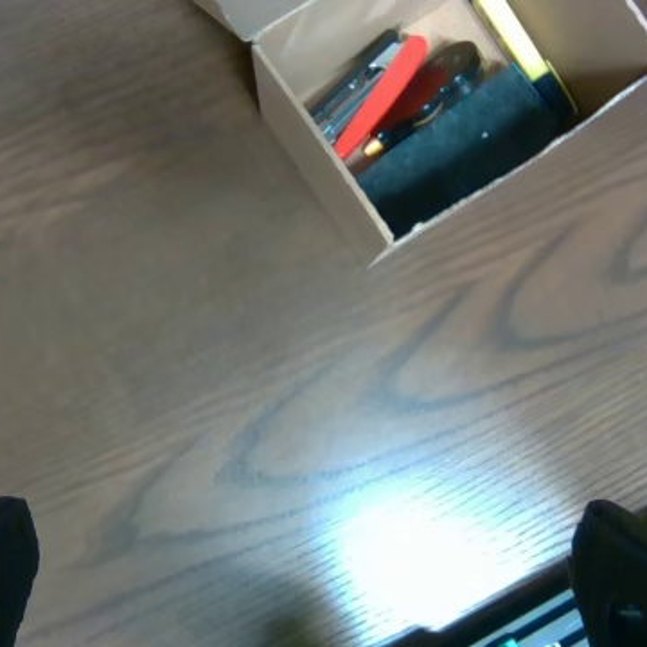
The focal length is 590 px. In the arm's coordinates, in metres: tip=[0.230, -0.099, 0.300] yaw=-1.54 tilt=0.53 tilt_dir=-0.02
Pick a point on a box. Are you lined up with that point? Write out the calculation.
Box: pixel (592, 35)
Going straight down, the gripper lands at: (285, 406)
Gap right in the image ≈ 0.181 m
Gap up in the image ≈ 0.226 m
Image right, in the arm's axes = (cos(yaw), sin(yaw)) = (cos(-1.54), sin(-1.54)) = (0.031, -1.000)
Image up, in the arm's axes = (-sin(yaw), cos(yaw)) = (1.000, 0.031)
Move = gap right · image right + gap up · image up = 0.181 · (0.031, -1.000) + 0.226 · (1.000, 0.031) = (0.232, -0.174) m
Goal = tip + move = (0.230, -0.099) + (0.232, -0.174) = (0.462, -0.273) m
Length of the move = √(0.232² + (-0.174)²) = 0.290 m
Lined up (within 0.02 m)? 0.290 ≥ 0.02, so no
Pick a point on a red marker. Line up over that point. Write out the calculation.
Red marker: pixel (408, 62)
Going straight down, the gripper lands at: (285, 406)
Gap right in the image ≈ 0.081 m
Gap up in the image ≈ 0.234 m
Image right, in the arm's axes = (cos(yaw), sin(yaw)) = (cos(-1.54), sin(-1.54)) = (0.031, -1.000)
Image up, in the arm's axes = (-sin(yaw), cos(yaw)) = (1.000, 0.031)
Move = gap right · image right + gap up · image up = 0.081 · (0.031, -1.000) + 0.234 · (1.000, 0.031) = (0.237, -0.074) m
Goal = tip + move = (0.230, -0.099) + (0.237, -0.074) = (0.467, -0.173) m
Length of the move = √(0.237² + (-0.074)²) = 0.248 m
Already lined up (within 0.02 m)? 0.248 ≥ 0.02, so no
